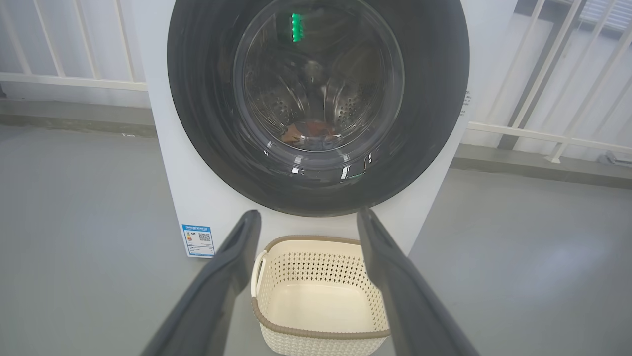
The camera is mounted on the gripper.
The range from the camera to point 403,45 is 14 inches.
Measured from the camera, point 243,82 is 16 inches away.
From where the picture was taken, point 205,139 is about 17 inches away.
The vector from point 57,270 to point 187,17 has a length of 26 inches.
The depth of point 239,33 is 14 inches.
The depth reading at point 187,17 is 13 inches.
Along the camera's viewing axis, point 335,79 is 17 inches out.
